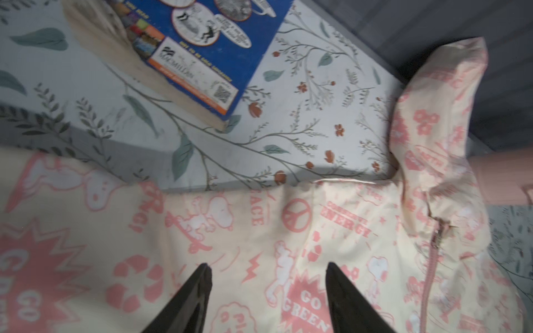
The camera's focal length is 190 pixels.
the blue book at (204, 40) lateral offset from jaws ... 5.4 centimeters left
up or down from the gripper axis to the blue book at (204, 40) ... up
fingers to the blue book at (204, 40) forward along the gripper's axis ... 13.1 centimeters
